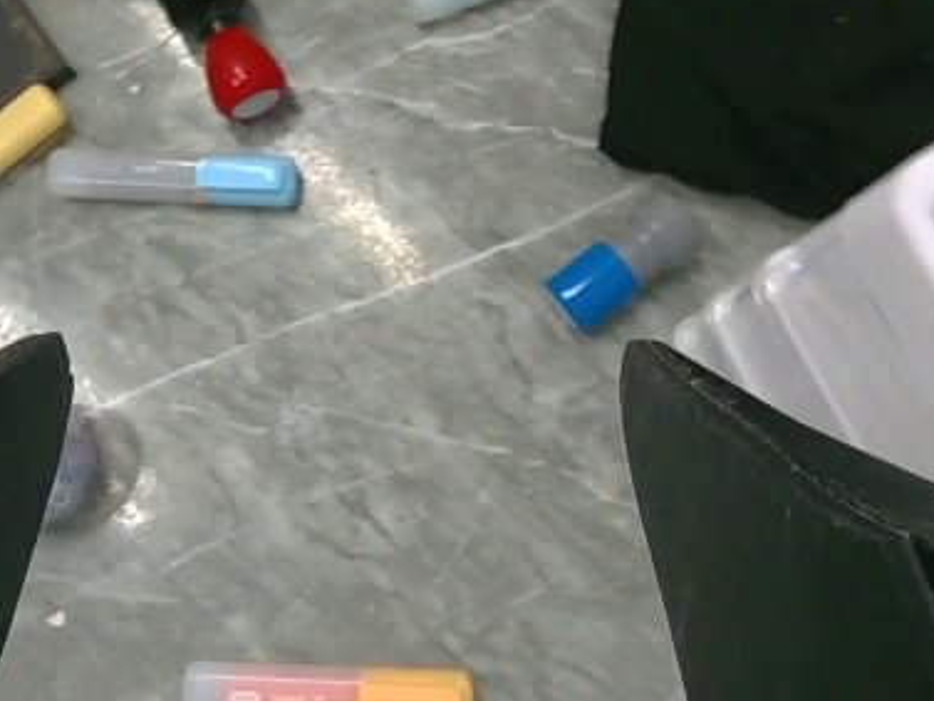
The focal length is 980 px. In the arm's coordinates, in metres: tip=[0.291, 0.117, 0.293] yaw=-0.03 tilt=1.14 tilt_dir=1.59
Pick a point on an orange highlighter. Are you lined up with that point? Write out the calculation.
Orange highlighter: pixel (224, 692)
Going straight down, the gripper lands at: (431, 453)
Error right in the image ≈ -0.085 m
Error up in the image ≈ -0.097 m
Image right, in the arm's axes = (cos(yaw), sin(yaw)) = (cos(-0.03), sin(-0.03)) = (1.000, -0.030)
Image up, in the arm's axes = (-sin(yaw), cos(yaw)) = (0.030, 1.000)
Move = error right · image right + error up · image up = -0.085 · (1.000, -0.030) + (-0.097) · (0.030, 1.000) = (-0.088, -0.094) m
Goal = tip + move = (0.291, 0.117) + (-0.088, -0.094) = (0.203, 0.023) m
Length of the move = √((-0.088)² + (-0.094)²) = 0.129 m
Lined up (within 0.02 m)? 0.129 ≥ 0.02, so no
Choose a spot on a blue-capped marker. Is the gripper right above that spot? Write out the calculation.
Blue-capped marker: pixel (231, 182)
Going straight down, the gripper lands at: (431, 453)
Error right in the image ≈ -0.089 m
Error up in the image ≈ 0.118 m
Image right, in the arm's axes = (cos(yaw), sin(yaw)) = (cos(-0.03), sin(-0.03)) = (1.000, -0.030)
Image up, in the arm's axes = (-sin(yaw), cos(yaw)) = (0.030, 1.000)
Move = error right · image right + error up · image up = -0.089 · (1.000, -0.030) + 0.118 · (0.030, 1.000) = (-0.085, 0.121) m
Goal = tip + move = (0.291, 0.117) + (-0.085, 0.121) = (0.206, 0.238) m
Length of the move = √((-0.085)² + 0.121²) = 0.148 m
Lined up (within 0.02 m)? 0.148 ≥ 0.02, so no
